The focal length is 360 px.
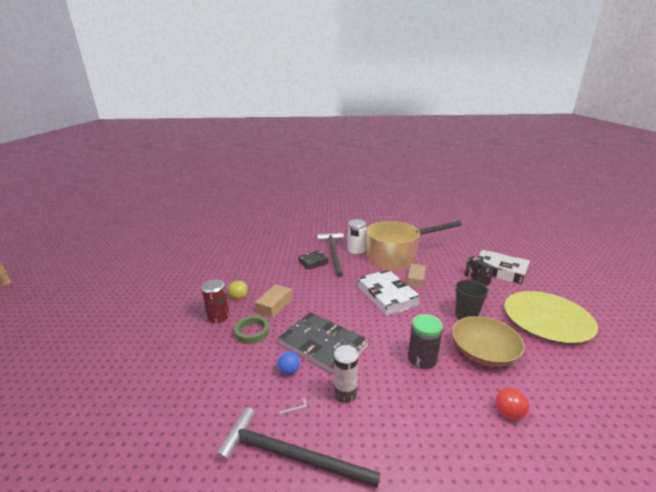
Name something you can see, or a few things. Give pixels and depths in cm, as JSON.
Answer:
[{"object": "pot", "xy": [397, 251], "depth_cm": 132.2}, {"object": "jar", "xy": [424, 341], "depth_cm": 87.9}, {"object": "hammer", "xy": [333, 250], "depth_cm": 145.2}, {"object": "bowl", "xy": [488, 340], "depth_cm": 100.6}]

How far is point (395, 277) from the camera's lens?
125.0 centimetres

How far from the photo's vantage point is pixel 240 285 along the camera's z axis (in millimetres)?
1181

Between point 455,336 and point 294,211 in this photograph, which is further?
point 294,211

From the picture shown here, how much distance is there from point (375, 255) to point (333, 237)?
0.907 ft

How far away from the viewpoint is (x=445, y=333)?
1.04m

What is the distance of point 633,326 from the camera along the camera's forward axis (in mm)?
1060

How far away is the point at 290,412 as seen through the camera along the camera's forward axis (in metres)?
0.82

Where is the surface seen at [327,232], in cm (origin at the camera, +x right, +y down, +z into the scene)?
(-0.2, -6.4, 166.9)

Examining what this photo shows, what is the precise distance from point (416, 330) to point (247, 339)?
1.503 ft

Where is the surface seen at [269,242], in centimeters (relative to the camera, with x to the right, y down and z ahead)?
(-25.7, -1.6, 158.2)

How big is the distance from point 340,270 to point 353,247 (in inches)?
6.66

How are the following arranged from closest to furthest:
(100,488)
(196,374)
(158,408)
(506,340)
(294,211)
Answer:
(100,488) → (158,408) → (196,374) → (506,340) → (294,211)

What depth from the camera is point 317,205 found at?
1977 millimetres

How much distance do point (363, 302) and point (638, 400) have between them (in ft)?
2.33

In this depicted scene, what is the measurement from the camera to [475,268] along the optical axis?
1270 mm

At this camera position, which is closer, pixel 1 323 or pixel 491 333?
pixel 491 333

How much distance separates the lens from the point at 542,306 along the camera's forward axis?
1.14 m
